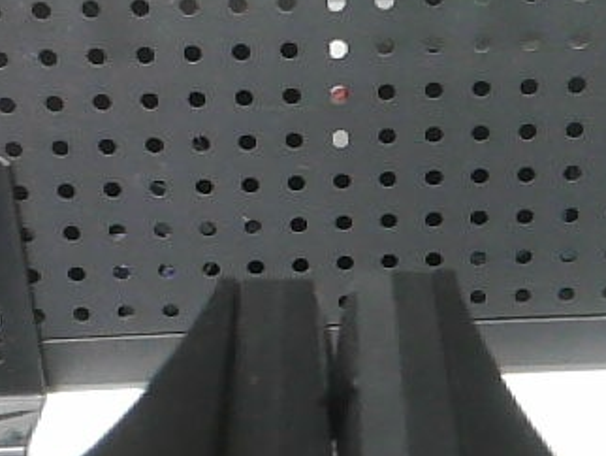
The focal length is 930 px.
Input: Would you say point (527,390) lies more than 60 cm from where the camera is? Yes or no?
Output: No
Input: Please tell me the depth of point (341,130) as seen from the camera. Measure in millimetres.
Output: 320 mm
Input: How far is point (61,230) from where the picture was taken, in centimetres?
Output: 33.6 cm
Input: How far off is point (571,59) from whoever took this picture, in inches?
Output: 12.1 in
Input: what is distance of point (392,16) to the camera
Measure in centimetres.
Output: 30.2 cm
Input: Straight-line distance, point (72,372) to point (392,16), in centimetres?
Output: 17.9 cm
